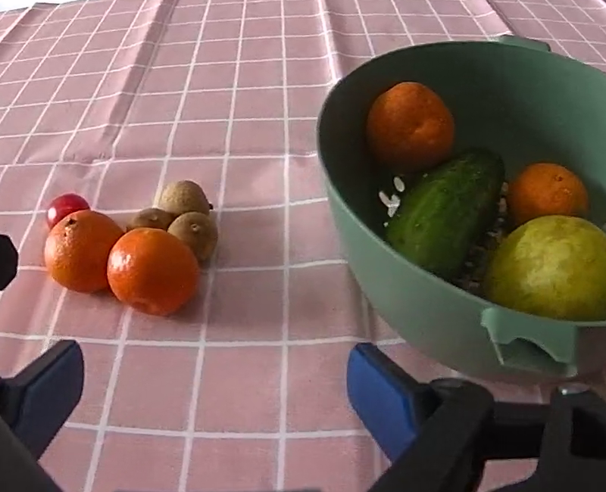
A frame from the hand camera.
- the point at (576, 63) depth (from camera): 28 centimeters.
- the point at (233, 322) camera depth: 27 centimeters.
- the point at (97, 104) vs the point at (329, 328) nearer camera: The point at (329, 328).
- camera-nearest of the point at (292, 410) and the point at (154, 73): The point at (292, 410).
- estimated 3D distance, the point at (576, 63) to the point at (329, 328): 20 centimeters.
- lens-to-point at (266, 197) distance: 33 centimeters.
